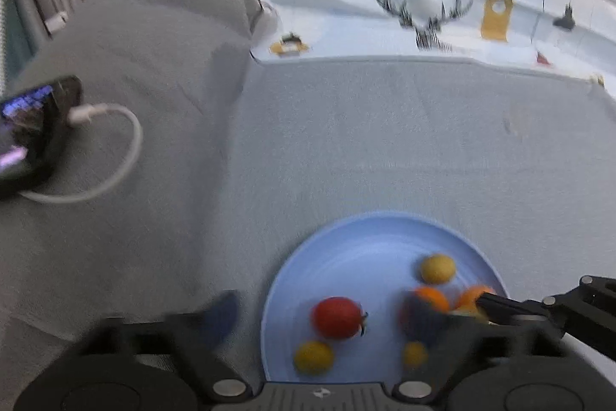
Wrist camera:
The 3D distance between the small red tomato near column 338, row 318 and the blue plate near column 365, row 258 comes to 63 millimeters.
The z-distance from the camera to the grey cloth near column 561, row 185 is 314 millimeters.
